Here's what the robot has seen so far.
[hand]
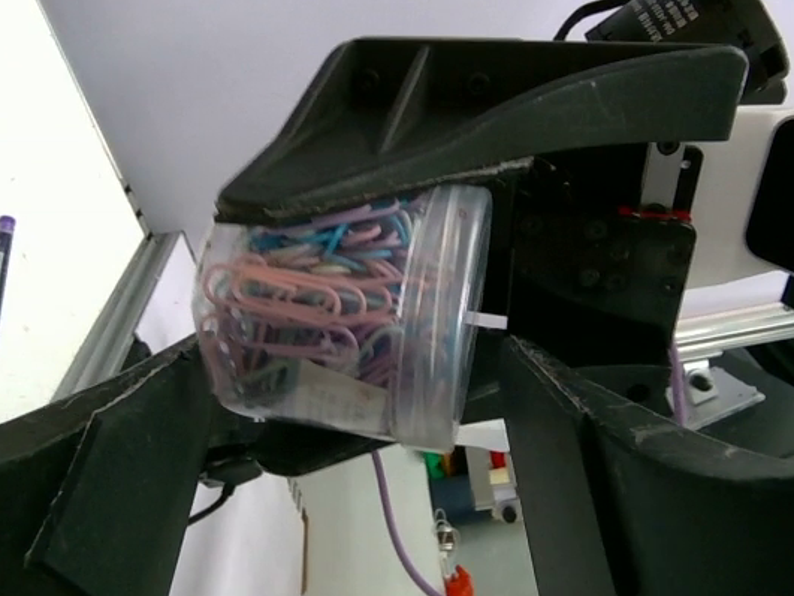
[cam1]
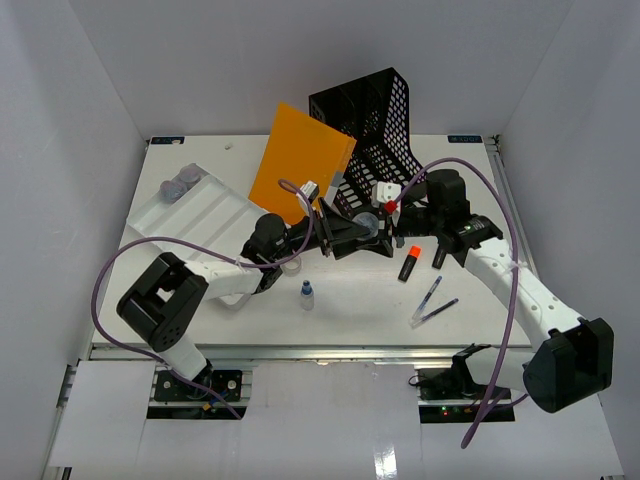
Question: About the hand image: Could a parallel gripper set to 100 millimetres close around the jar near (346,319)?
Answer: yes

